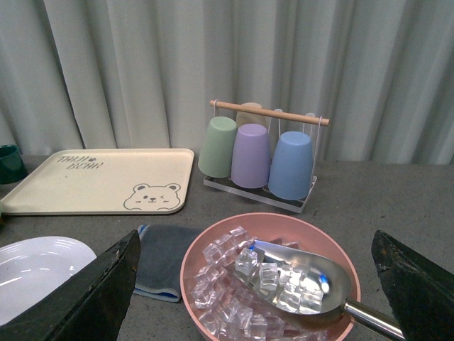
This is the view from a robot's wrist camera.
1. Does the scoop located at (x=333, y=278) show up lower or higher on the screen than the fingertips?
The scoop located at (x=333, y=278) is lower in the camera image.
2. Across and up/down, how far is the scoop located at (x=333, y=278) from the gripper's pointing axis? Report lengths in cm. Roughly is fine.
Move 11 cm to the right and 18 cm down.
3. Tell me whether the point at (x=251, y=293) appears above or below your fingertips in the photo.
In the photo, the point at (x=251, y=293) is below the fingertips.
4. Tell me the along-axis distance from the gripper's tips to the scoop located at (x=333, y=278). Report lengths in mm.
132 mm or so.
